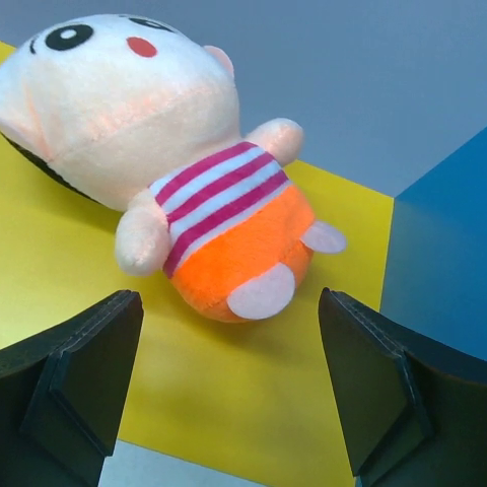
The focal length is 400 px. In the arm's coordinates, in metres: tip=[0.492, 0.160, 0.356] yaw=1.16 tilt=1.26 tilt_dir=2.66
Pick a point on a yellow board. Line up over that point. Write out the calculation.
Yellow board: pixel (10, 253)
Where the gripper would land: (207, 310)
Offset right in the image ≈ -0.102 m
Offset up in the image ≈ 0.036 m
Image right, in the arm's axes = (cos(yaw), sin(yaw)) = (cos(1.16), sin(1.16)) = (0.399, 0.917)
Image up, in the arm's axes = (-sin(yaw), cos(yaw)) = (-0.917, 0.399)
Move = offset right × image right + offset up × image up = -0.102 × (0.399, 0.917) + 0.036 × (-0.917, 0.399) = (-0.074, -0.079) m
New position = tip + move = (0.492, 0.160) + (-0.074, -0.079) = (0.418, 0.081) m
Length of the move = √((-0.074)² + (-0.079)²) = 0.108 m
Lined up already (within 0.02 m)? 0.108 ≥ 0.02, so no
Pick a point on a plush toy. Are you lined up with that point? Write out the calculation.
Plush toy: pixel (114, 101)
Where the gripper would land: (207, 310)
Offset right in the image ≈ -0.048 m
Offset up in the image ≈ 0.080 m
Image right, in the arm's axes = (cos(yaw), sin(yaw)) = (cos(1.16), sin(1.16)) = (0.399, 0.917)
Image up, in the arm's axes = (-sin(yaw), cos(yaw)) = (-0.917, 0.399)
Move = offset right × image right + offset up × image up = -0.048 × (0.399, 0.917) + 0.080 × (-0.917, 0.399) = (-0.093, -0.012) m
New position = tip + move = (0.492, 0.160) + (-0.093, -0.012) = (0.399, 0.148) m
Length of the move = √((-0.093)² + (-0.012)²) = 0.094 m
Lined up (within 0.02 m)? 0.094 ≥ 0.02, so no
